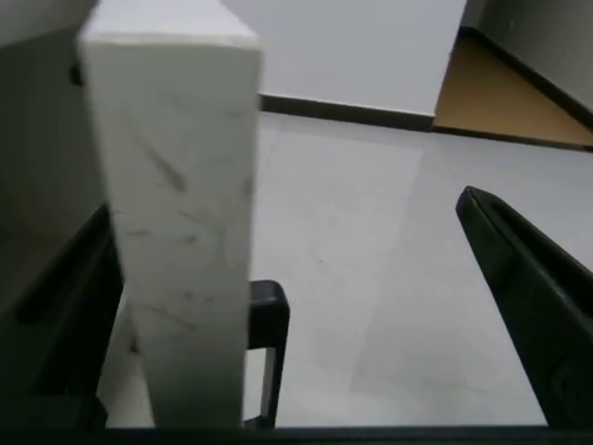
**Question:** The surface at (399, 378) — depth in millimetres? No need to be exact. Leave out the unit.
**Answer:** 728

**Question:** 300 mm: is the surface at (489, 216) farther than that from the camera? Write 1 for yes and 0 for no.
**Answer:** 0

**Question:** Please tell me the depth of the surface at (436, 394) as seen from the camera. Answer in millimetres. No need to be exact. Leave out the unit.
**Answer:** 731

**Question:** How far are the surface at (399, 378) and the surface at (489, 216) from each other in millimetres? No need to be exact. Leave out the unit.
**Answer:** 694

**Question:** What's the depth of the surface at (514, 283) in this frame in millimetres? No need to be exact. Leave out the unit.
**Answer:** 99

